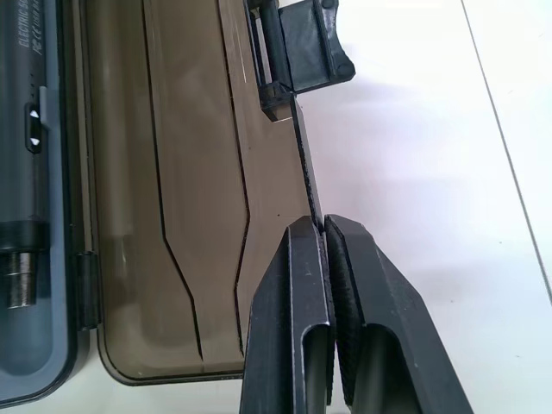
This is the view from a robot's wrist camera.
Input: camera to the spot at <103, 194> distance pls
Output: Roughly 14.6 centimetres.
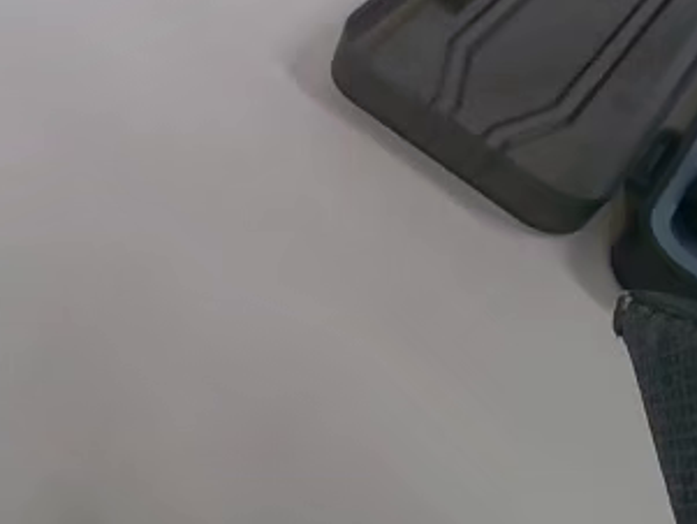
Input: camera to the spot at <452, 131> distance pls
Output: Roughly 23.2 centimetres.
